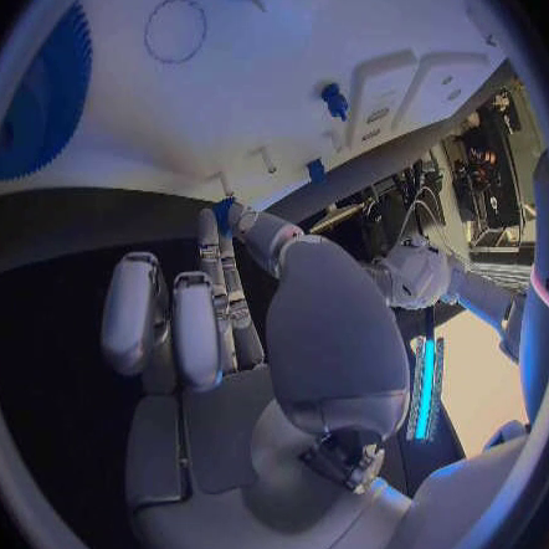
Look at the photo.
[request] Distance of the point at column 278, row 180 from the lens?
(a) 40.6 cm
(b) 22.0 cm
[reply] (b)
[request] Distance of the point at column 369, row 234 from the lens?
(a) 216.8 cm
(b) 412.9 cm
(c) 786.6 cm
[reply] (a)
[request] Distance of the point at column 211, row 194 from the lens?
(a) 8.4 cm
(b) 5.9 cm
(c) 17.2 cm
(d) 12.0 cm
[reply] (c)
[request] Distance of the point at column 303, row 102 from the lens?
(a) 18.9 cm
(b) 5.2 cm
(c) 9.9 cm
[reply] (c)
